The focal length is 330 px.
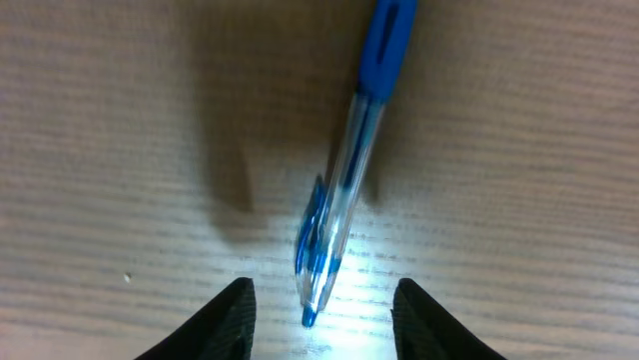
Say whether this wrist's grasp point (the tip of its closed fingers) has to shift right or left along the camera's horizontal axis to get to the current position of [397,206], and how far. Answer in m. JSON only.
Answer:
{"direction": "right", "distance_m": 0.029}

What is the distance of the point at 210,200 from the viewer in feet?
0.371

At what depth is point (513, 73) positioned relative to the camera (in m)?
0.105

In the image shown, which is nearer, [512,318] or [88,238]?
[88,238]

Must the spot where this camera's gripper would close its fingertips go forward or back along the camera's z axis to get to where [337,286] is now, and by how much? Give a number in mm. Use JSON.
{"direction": "forward", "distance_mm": 32}

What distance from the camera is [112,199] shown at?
11.1 cm

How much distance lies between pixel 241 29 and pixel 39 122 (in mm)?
71

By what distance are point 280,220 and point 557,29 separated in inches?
4.33

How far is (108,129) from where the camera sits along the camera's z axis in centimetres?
10.4

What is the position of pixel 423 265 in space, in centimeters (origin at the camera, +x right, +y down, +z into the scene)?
(4.0, 3.3, 12.6)

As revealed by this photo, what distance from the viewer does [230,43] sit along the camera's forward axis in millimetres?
98

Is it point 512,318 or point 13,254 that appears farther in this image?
point 512,318

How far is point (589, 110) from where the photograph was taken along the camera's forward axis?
110 millimetres

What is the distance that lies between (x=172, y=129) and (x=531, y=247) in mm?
139

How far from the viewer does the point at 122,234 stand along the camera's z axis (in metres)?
0.115

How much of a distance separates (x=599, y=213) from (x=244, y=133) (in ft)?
0.446

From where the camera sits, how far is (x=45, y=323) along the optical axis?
0.411 feet

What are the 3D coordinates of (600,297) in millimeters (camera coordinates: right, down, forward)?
(118, 49, 136)

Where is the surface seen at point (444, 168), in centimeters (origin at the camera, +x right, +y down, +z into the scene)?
(4.3, -0.4, 11.4)

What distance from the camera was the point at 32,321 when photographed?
4.91 inches

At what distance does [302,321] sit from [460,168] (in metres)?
0.084

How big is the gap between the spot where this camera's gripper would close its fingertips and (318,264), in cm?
2.2

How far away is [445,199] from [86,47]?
12.6 cm

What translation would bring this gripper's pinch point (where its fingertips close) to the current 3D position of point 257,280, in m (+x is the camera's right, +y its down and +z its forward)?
(-0.024, 0.005, 0.029)
